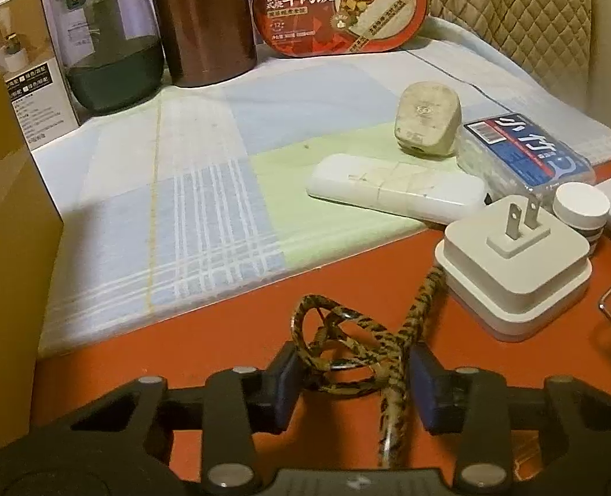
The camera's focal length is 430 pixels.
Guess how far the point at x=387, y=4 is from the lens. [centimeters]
44.0 centimeters
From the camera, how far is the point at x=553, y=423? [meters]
0.072 meters
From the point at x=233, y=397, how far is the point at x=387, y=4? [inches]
19.0 inches
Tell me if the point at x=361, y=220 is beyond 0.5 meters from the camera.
Nope
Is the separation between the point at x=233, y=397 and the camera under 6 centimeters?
Nope
